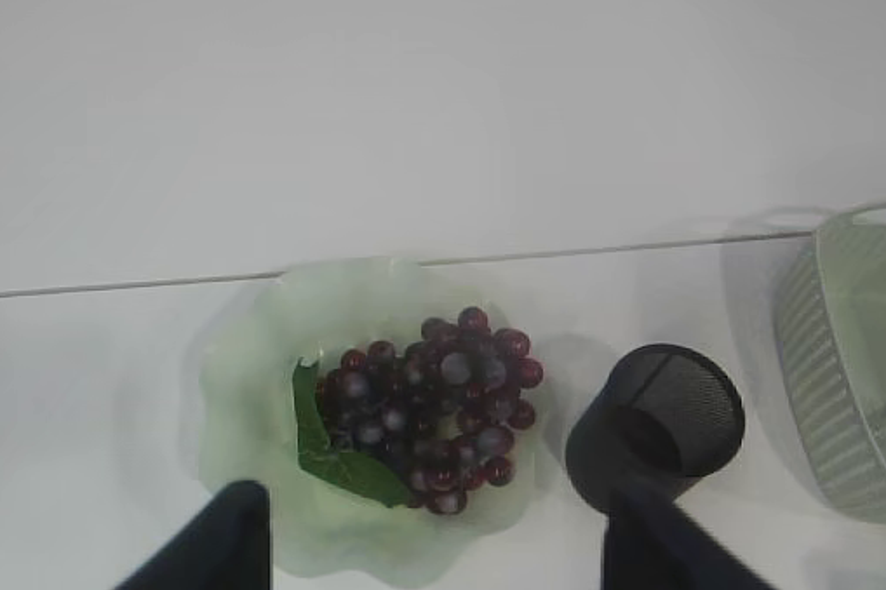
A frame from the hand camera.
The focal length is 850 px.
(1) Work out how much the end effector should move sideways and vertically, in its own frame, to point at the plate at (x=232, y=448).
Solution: 121 mm left, then 193 mm down
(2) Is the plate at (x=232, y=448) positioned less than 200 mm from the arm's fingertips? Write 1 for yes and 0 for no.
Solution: 0
